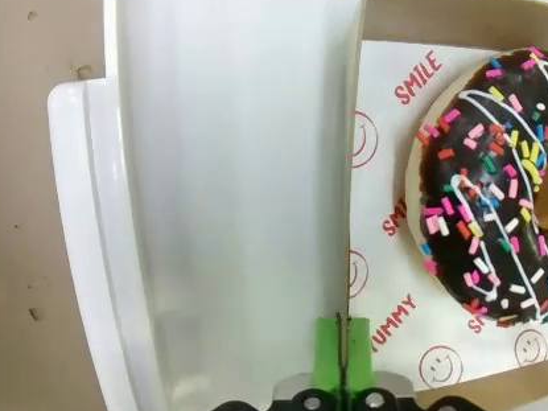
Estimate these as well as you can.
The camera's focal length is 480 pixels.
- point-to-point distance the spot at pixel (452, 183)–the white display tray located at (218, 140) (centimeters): 6.8
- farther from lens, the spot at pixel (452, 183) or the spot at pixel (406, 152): spot at pixel (406, 152)
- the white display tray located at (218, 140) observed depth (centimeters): 13.9
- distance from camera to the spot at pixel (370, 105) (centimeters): 14.8
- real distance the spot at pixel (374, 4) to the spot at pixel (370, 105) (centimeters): 3.3
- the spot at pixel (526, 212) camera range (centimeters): 13.2
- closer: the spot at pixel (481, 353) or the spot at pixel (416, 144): spot at pixel (416, 144)
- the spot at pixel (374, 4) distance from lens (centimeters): 12.7
